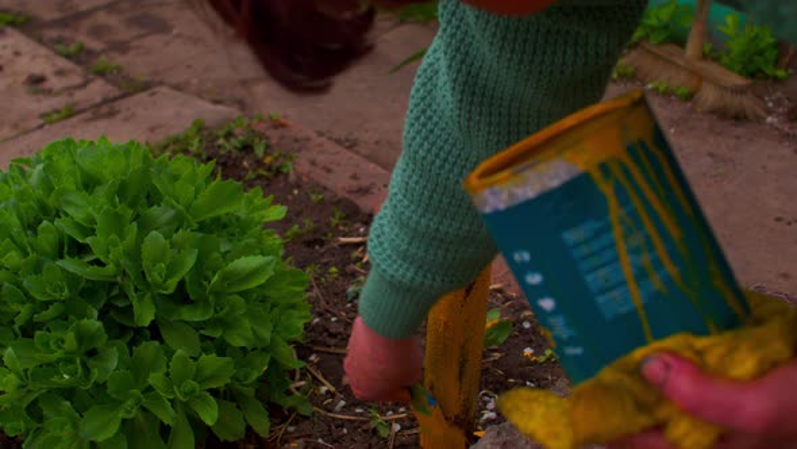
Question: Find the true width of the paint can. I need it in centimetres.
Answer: ~10.5 cm

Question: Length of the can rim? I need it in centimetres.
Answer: ~10.6 cm

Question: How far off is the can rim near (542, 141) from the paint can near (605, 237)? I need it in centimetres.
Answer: ~6.1 cm

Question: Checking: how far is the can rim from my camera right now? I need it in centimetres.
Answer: ~76.7 cm

